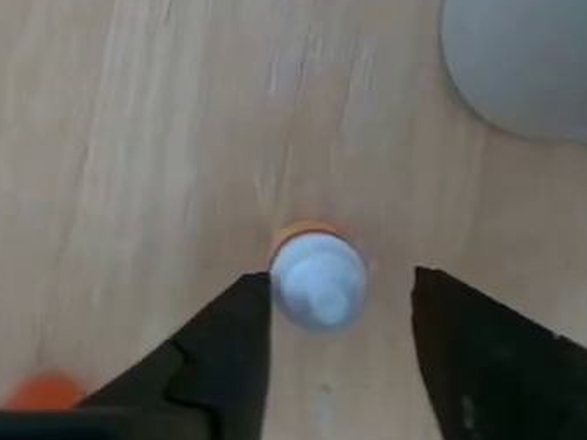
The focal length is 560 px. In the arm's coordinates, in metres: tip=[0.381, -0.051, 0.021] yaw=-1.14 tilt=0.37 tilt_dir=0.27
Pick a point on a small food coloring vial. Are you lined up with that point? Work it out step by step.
Small food coloring vial: at (317, 284)
Where the gripper would land: (337, 283)
Error right in the image ~ -0.005 m
Error up in the image ~ 0.003 m
Image right, in the arm's axes = (cos(yaw), sin(yaw)) = (cos(-1.14), sin(-1.14)) = (0.418, -0.909)
Image up, in the arm's axes = (-sin(yaw), cos(yaw)) = (0.909, 0.418)
Move = error right * image right + error up * image up = -0.005 * (0.418, -0.909) + 0.003 * (0.909, 0.418) = (0.001, 0.006) m
New position = tip + move = (0.381, -0.051) + (0.001, 0.006) = (0.382, -0.045) m
Length of the move = sqrt(0.001**2 + 0.006**2) = 0.006 m
Lined up (within 0.02 m)? 0.006 < 0.02, so yes
